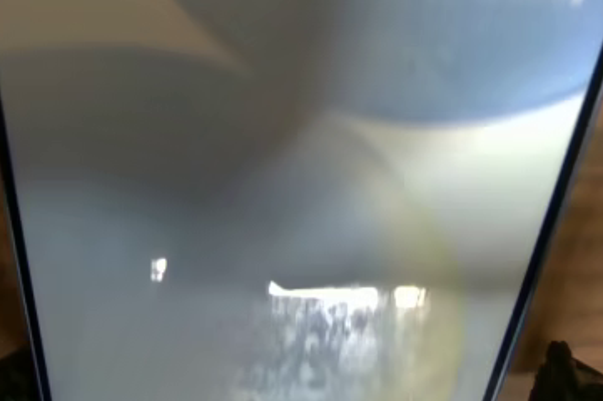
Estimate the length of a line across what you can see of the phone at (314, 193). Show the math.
Real size ≈ 8.0 cm
Edge pixels: (7, 193), (565, 193)
Apparent size = 565 - 7 = 558 px
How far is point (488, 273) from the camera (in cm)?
8.4
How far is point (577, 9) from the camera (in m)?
0.068
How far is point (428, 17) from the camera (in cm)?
6.6
